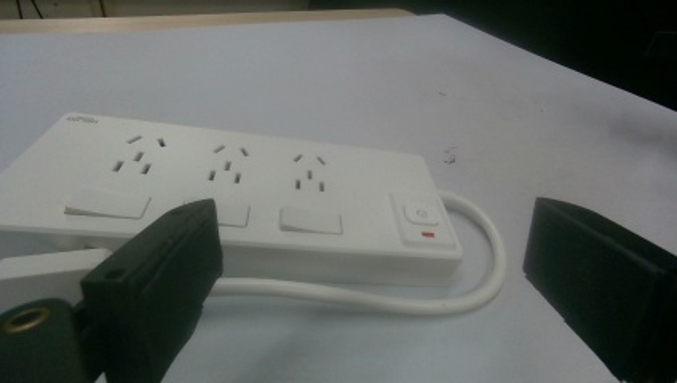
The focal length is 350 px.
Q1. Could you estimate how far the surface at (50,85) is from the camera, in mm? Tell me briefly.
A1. The depth of the surface at (50,85) is 248 mm.

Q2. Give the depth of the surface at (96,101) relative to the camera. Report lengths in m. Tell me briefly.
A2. The range from the camera to the surface at (96,101) is 0.245 m.

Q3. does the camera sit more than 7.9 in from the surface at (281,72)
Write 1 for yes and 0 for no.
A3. 1

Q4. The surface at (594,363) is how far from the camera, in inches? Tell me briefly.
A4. The estimated depth of the surface at (594,363) from the camera is 6.7 in.

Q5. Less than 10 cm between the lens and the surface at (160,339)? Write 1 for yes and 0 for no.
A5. 1

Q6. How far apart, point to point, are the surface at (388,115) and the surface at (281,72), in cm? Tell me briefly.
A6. The estimated distance from the surface at (281,72) to the surface at (388,115) is 11.4 cm.

